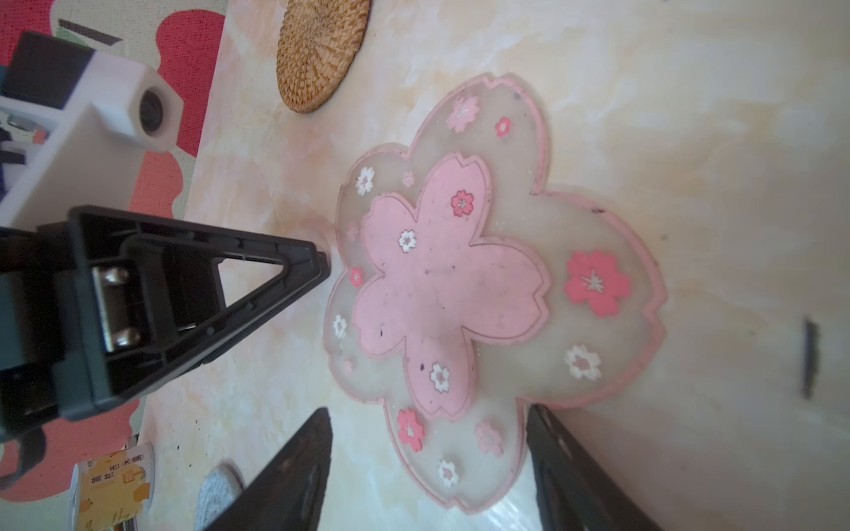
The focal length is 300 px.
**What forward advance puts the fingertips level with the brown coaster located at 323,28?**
18.5 cm

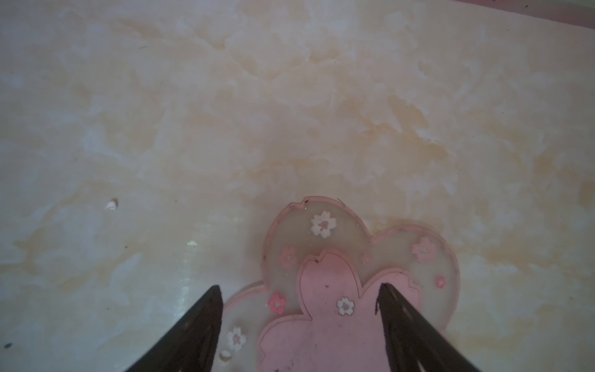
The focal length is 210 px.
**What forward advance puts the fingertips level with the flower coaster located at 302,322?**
1.1 cm

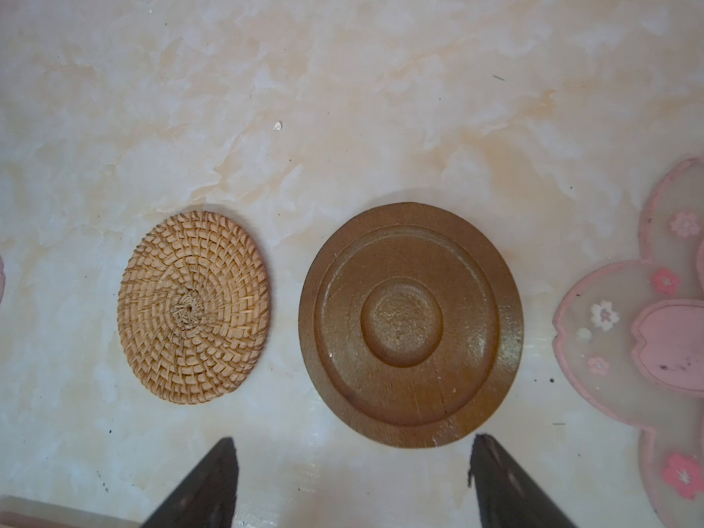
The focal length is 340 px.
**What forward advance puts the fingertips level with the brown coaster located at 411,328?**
7.5 cm

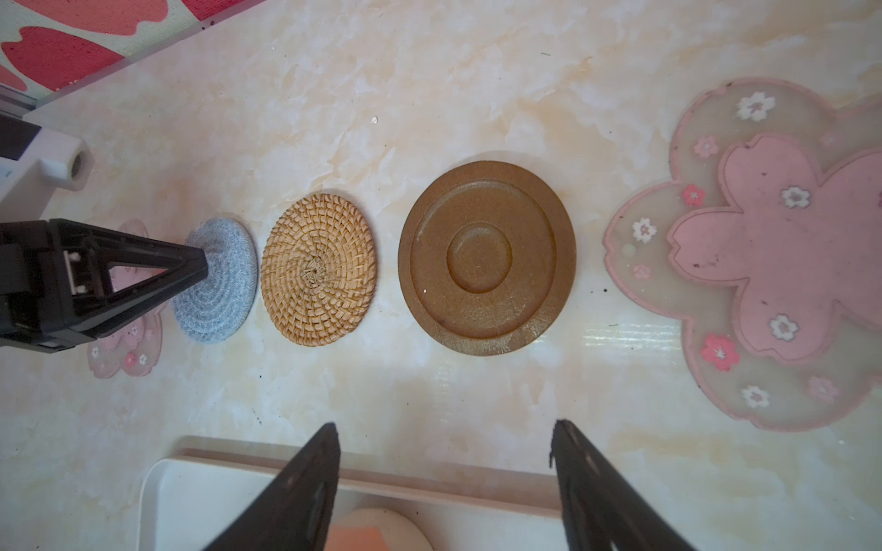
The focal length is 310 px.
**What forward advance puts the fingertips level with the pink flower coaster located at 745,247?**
7.6 cm

